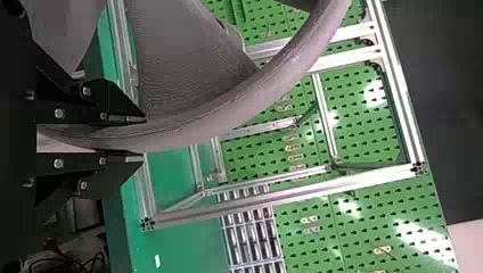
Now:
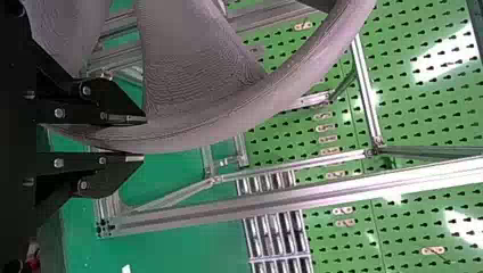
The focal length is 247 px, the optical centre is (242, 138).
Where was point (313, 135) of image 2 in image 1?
[283, 154]
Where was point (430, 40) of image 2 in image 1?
[373, 77]
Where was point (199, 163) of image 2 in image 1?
[193, 178]
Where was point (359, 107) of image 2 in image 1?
[320, 130]
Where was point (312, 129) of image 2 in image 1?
[282, 148]
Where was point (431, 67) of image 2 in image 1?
[374, 99]
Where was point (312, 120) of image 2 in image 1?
[282, 140]
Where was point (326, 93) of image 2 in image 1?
[293, 118]
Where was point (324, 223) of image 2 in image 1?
[294, 231]
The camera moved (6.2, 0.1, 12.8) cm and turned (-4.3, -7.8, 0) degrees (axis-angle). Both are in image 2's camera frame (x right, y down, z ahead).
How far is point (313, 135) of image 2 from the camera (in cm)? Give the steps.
Match in image 1: (283, 154)
Lens distortion: small
With the camera's turn undone = (283, 154) rotated by (4.3, 7.8, 0) degrees = (318, 136)
Shift in x = 318 - 313 = 5 px, too small to triangulate
Depth ≈ 104.3 cm
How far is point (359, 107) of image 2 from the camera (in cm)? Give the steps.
Match in image 1: (320, 130)
Lens distortion: small
With the camera's turn undone = (320, 130) rotated by (4.3, 7.8, 0) degrees = (359, 110)
Shift in y = 110 - 107 = 3 px, too small to triangulate
Depth ≈ 101.3 cm
